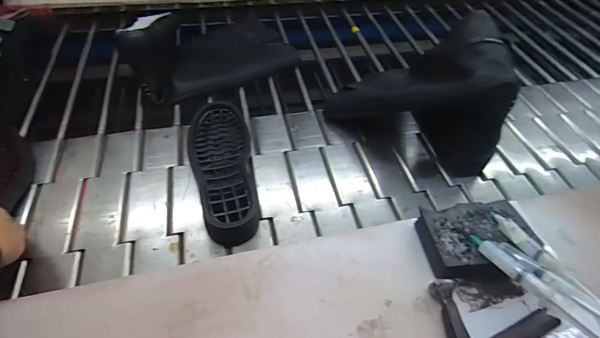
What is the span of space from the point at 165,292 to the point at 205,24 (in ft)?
2.287

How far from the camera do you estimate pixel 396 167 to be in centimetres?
59.5

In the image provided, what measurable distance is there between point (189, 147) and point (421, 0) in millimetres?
845

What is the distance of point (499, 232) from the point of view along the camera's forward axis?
0.412 metres

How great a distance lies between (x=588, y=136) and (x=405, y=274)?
0.562 m

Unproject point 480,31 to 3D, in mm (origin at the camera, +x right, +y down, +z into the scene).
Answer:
(282, -215, 533)

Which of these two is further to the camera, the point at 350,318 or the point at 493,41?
the point at 493,41

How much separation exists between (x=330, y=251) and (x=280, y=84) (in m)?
0.746

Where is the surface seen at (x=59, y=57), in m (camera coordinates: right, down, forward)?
(-0.512, -0.239, 0.727)

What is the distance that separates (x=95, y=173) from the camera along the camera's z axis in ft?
1.786

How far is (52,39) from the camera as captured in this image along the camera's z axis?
75.3 centimetres

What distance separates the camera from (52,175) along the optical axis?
535mm

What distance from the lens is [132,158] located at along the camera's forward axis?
569 millimetres

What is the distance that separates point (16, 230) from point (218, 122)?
1.075 feet

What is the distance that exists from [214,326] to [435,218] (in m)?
0.284

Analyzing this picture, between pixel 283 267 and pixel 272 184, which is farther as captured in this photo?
pixel 272 184

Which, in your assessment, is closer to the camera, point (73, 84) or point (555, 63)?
point (73, 84)

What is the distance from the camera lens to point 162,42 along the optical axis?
2.163 feet

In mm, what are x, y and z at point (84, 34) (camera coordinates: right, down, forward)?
(-505, -315, 796)

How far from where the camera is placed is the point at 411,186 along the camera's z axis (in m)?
0.567

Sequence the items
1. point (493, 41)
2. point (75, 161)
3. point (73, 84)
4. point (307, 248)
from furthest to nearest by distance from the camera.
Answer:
point (73, 84), point (75, 161), point (493, 41), point (307, 248)

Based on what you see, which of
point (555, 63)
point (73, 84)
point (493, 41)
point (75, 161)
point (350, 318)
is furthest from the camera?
point (555, 63)

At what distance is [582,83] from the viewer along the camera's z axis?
808 millimetres
